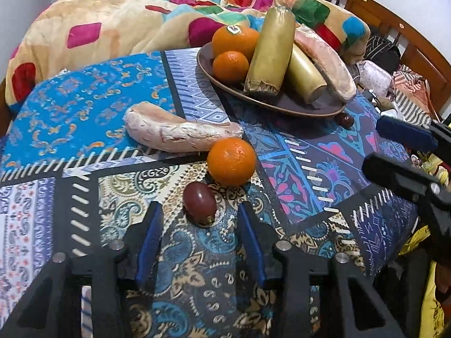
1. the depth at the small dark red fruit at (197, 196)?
0.120 m.
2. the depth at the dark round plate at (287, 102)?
0.202 m.
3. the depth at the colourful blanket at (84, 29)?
0.379 m.
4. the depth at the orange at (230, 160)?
0.124 m.
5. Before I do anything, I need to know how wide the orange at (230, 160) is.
0.032 m.
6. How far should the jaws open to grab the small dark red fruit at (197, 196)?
0.020 m.
